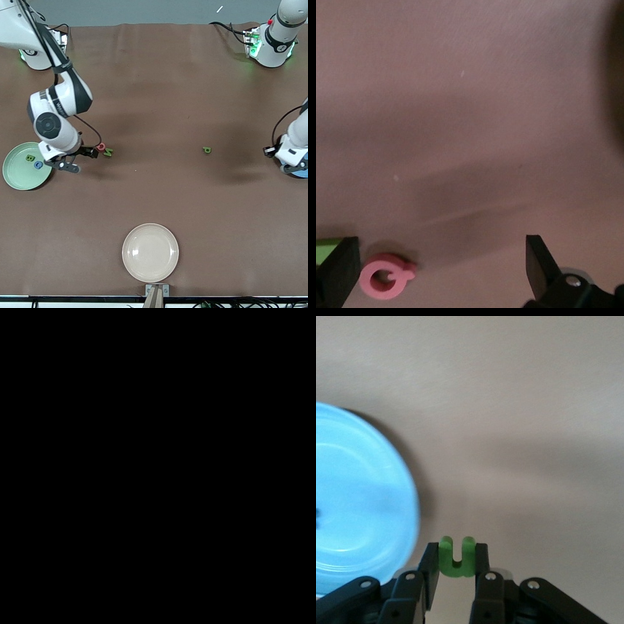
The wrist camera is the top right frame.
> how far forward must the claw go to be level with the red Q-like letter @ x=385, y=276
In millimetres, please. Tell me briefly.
Close to 34 mm.
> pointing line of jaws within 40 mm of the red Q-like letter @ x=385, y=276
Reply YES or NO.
NO
